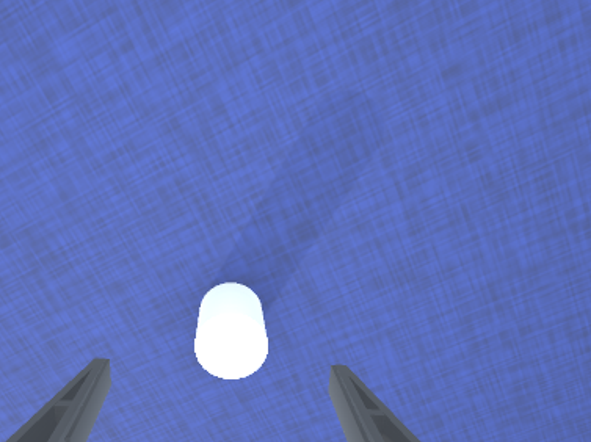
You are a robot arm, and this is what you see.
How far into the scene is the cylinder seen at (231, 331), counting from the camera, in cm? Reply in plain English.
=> The camera is separated from the cylinder seen at (231, 331) by 17.4 cm.
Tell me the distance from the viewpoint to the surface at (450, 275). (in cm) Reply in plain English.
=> The z-distance from the camera to the surface at (450, 275) is 22.1 cm.
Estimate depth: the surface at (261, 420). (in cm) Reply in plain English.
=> The surface at (261, 420) has a depth from the camera of 22.4 cm.
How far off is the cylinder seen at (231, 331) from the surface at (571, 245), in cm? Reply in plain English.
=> A straight line from the surface at (571, 245) to the cylinder seen at (231, 331) would be 15.6 cm long.
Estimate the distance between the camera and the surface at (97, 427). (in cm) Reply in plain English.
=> From the lens, the surface at (97, 427) is about 21.2 cm away.
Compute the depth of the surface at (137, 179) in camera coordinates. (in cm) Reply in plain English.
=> The distance between the lens and the surface at (137, 179) is 19.2 cm.
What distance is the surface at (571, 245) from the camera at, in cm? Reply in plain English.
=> The surface at (571, 245) has a depth from the camera of 22.6 cm.
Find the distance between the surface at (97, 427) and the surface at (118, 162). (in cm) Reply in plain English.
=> The actual distance between the surface at (97, 427) and the surface at (118, 162) is close to 13.6 cm.
